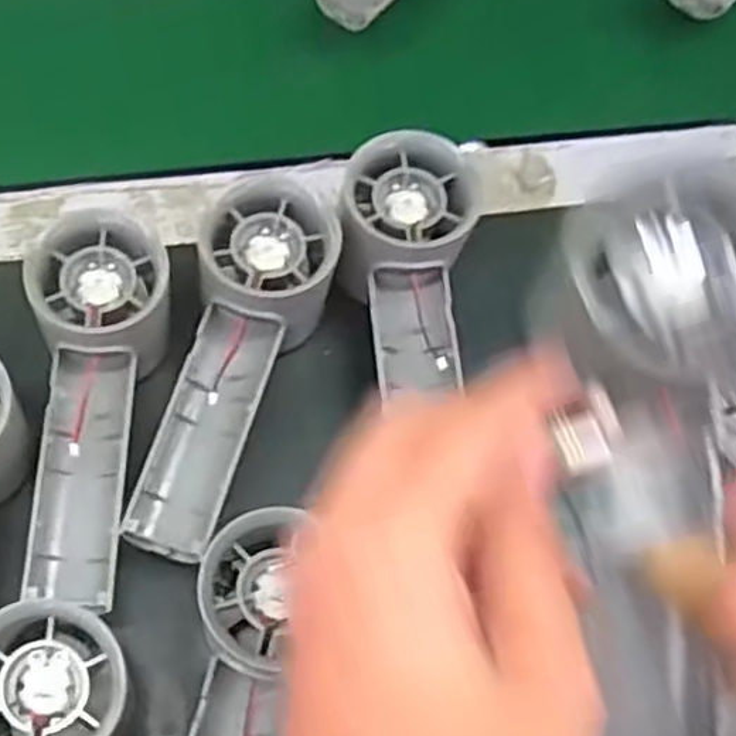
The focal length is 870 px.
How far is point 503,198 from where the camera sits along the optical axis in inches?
17.94

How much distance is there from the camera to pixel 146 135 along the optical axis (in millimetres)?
962

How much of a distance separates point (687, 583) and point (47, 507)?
0.22 meters

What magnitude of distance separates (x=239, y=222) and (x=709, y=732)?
0.25 metres

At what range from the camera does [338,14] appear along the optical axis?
0.47m

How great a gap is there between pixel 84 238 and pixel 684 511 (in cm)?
23.9

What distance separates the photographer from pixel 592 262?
258 mm

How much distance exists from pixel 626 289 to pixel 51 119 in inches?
32.90

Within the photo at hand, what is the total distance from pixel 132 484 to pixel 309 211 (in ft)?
0.44

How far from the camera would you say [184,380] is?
35.4 centimetres

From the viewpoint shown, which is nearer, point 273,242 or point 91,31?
point 273,242

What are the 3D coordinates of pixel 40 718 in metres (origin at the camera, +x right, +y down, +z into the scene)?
(-0.110, 0.119, 0.272)

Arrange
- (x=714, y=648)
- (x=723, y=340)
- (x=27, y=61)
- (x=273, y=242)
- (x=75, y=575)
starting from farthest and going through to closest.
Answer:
(x=27, y=61) → (x=273, y=242) → (x=75, y=575) → (x=723, y=340) → (x=714, y=648)

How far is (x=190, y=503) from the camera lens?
33.8cm

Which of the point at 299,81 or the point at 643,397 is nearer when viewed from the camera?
the point at 643,397

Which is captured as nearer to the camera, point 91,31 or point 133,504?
point 133,504

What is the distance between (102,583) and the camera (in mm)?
312

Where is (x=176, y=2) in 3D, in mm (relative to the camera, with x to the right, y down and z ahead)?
(-204, -375, 921)

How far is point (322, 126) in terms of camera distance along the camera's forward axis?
1.00 metres

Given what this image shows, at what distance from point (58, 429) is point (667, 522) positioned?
8.66 inches

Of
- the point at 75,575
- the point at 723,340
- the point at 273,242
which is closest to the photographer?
the point at 723,340

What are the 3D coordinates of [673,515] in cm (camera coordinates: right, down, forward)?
(8.0, 4.2, 25.6)

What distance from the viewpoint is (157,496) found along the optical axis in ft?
1.10
